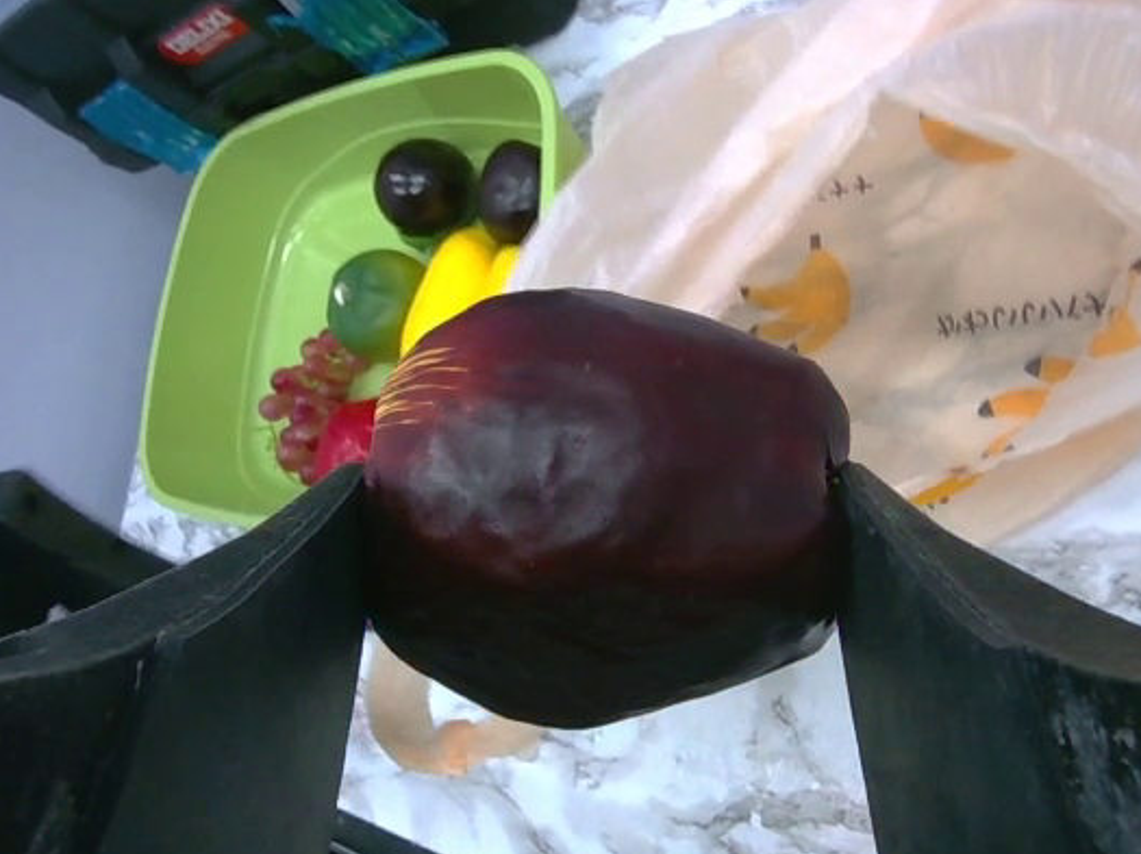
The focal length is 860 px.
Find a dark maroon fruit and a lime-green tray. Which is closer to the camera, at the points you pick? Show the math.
Dark maroon fruit: at (598, 474), depth ≈ 11.4 cm
Lime-green tray: at (229, 279), depth ≈ 64.8 cm
Depths: 11.4 < 64.8
Answer: dark maroon fruit
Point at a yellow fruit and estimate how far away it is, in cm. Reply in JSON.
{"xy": [450, 285], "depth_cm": 49.7}
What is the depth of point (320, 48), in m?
0.530
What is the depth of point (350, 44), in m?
0.523
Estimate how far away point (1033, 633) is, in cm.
7.4
